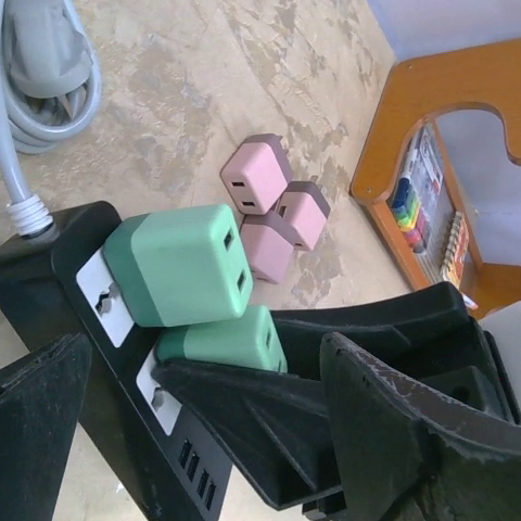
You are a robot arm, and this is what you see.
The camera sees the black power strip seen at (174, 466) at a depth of 19.3 centimeters.
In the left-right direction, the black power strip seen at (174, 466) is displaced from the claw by 1.4 centimeters to the left.
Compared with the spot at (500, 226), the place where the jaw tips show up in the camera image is lower.
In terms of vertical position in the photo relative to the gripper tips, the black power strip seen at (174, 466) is further down.
